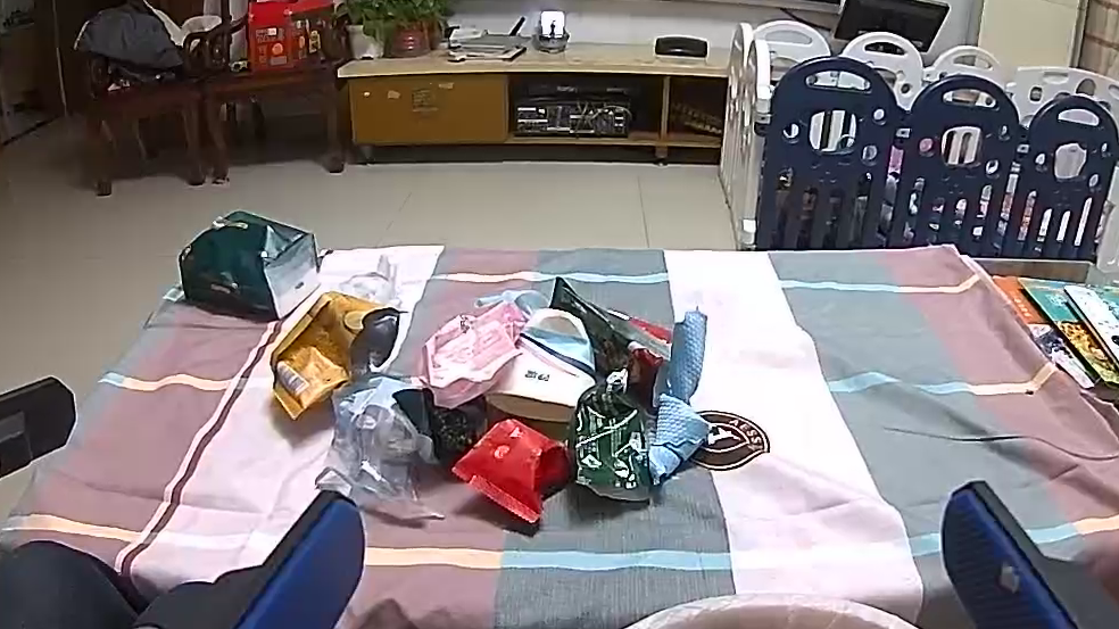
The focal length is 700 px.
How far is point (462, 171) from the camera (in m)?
2.490
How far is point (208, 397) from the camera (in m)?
0.549
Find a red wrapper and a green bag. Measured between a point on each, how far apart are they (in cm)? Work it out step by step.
Red wrapper: pixel (511, 462), depth ≈ 47.4 cm
Green bag: pixel (246, 267), depth ≈ 66.0 cm
Difference across the image ≈ 37.0 cm
Depth difference = 66.0 − 47.4 = 18.6 cm
Distance = √(difference across the image² + depth difference²) = √(37.0² + 18.6²) = 41.4 cm
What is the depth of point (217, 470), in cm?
46.9
